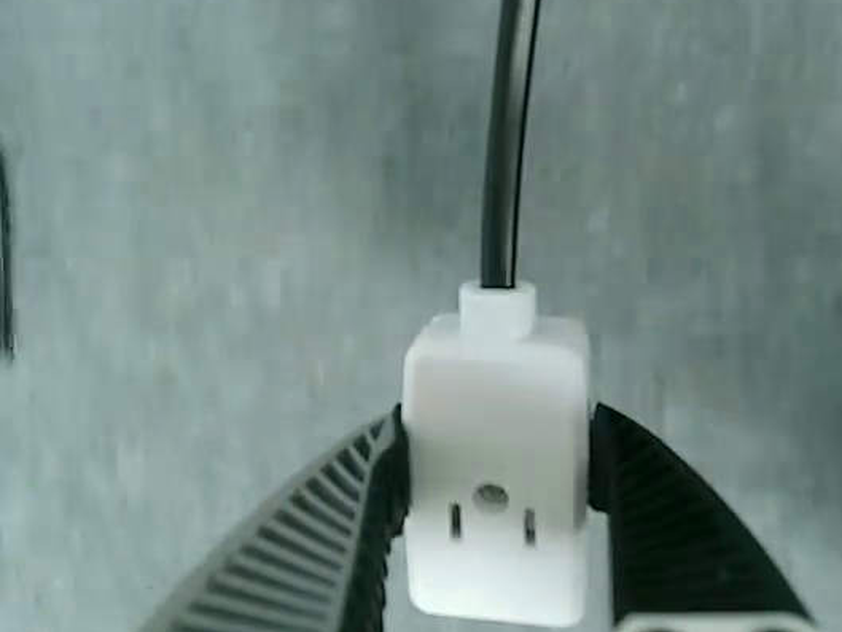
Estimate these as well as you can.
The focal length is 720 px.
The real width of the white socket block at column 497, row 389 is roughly 0.028 m.
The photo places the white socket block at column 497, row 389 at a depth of 0.113 m.
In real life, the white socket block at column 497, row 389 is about 0.056 m long.
